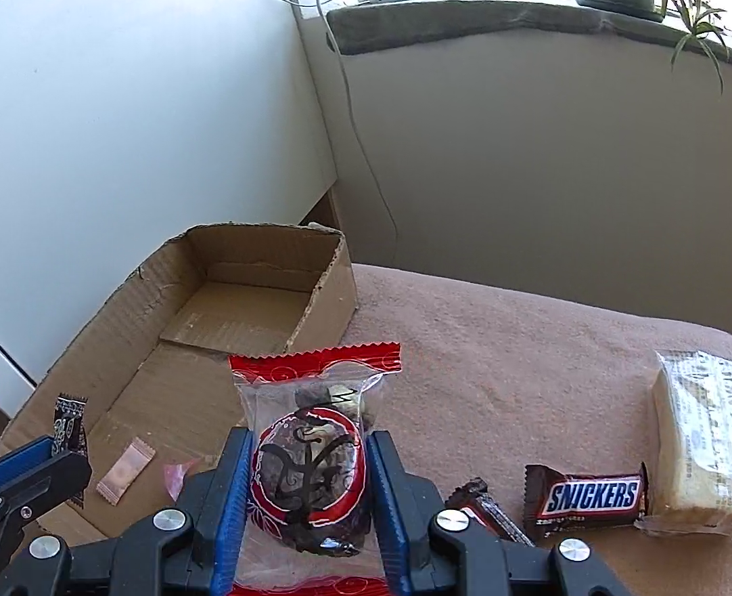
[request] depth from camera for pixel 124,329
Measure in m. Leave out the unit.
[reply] 0.30
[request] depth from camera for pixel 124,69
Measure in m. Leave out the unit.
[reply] 0.33
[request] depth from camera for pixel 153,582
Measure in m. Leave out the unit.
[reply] 0.05
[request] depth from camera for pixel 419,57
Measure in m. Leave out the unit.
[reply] 0.56
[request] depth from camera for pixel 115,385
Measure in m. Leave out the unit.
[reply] 0.28
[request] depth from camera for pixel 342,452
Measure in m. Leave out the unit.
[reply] 0.10
